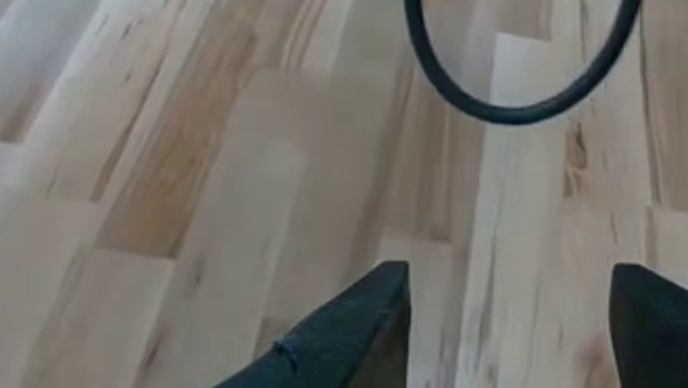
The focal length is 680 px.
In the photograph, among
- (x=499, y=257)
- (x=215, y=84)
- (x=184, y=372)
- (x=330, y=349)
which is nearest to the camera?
(x=330, y=349)

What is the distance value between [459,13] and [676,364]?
0.345m

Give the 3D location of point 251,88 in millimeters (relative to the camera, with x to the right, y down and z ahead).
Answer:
(-47, -56, 368)

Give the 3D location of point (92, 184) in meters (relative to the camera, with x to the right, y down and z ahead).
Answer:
(-0.115, -0.005, 0.340)

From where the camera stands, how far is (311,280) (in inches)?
12.36

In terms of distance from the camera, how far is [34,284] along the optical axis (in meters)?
0.315

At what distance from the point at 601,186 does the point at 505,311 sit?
8.9cm

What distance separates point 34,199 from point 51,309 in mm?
56

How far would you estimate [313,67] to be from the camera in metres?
0.375

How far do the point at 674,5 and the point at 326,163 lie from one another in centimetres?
25.0

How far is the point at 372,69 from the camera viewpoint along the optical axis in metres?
0.374

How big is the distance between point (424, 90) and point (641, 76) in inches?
5.15

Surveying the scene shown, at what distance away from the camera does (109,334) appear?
304 millimetres

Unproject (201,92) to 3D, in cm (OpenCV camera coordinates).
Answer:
(-7.2, -5.3, 36.7)

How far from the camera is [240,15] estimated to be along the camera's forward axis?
1.292 feet

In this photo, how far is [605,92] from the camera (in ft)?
1.206

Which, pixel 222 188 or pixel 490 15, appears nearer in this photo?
pixel 222 188

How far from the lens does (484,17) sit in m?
0.395

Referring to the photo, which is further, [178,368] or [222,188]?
[222,188]

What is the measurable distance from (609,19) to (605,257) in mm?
164

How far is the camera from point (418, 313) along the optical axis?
306mm

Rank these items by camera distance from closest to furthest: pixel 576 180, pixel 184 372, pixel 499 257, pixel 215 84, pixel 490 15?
pixel 184 372 → pixel 499 257 → pixel 576 180 → pixel 215 84 → pixel 490 15

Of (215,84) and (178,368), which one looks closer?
(178,368)
